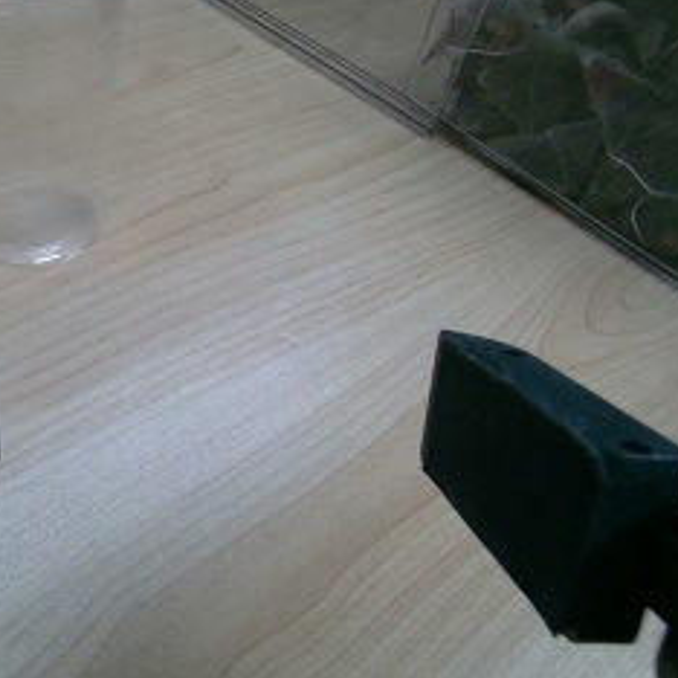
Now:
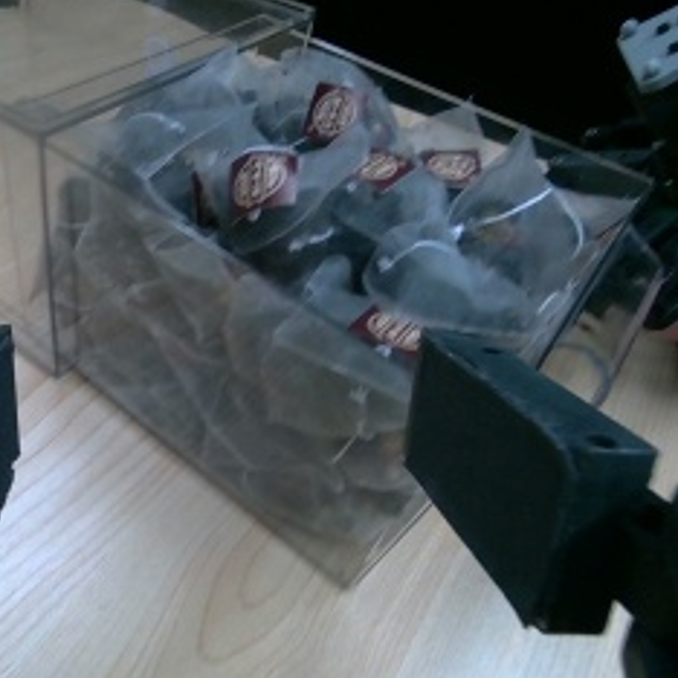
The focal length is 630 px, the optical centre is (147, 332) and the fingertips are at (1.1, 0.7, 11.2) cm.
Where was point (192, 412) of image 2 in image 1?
[594, 148]
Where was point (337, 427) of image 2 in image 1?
out of view
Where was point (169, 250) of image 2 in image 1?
out of view
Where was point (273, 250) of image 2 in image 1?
out of view
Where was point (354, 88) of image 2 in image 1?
out of view
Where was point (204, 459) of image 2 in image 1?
[584, 201]
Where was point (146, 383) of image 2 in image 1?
[541, 128]
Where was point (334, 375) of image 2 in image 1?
out of view
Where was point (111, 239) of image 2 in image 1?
out of view
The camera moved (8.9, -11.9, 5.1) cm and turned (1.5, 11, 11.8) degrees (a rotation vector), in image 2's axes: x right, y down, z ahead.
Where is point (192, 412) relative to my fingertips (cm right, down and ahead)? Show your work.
Match in image 1: (594, 148)
Lens distortion: small
With the camera's turn undone = (594, 148) rotated by (-1.5, -11, -11.8) degrees = (392, 117)
Parallax in y = 117 − 412 = -295 px
Pixels from centre = 117 − 332 = -215 px
Depth = (focal length × move down − pixels from centre × move ahead) / parallax = (630 × (-11.9) − (-215) × 5.1) / (-295) = (-7497 − (-1096.5)) / (-295) = -6400.5 / (-295) = 21.7 cm
Right of the camera = (x − centre x) × depth / focal length = (192 − 147) × 21.7 / 630 = 1.6 cm
Down from the camera = (y − centre y) × depth / focal length = (412 − 332) × 21.7 / 630 = 2.8 cm
Offset = (right, down, depth) − fingertips = (1.6, 2.8, 21.7) − (1.1, 0.7, 11.2) = (0.5, 2.1, 10.5) cm
Between the fingers? no
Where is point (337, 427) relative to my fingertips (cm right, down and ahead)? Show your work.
Match in image 1: out of view, so can't triangulate
Estimated depth ≈ 16.8 cm
Right of the camera = (x − centre x) × depth / focal length = (337 − 147) × 16.8 / 630 = 5.1 cm
Down from the camera = (y − centre y) × depth / focal length = (427 − 332) × 16.8 / 630 = 2.5 cm
Offset = (right, down, depth) − fingertips = (5.1, 2.5, 16.8) − (1.1, 0.7, 11.2) = (4.0, 1.8, 5.6) cm
Between the fingers? no
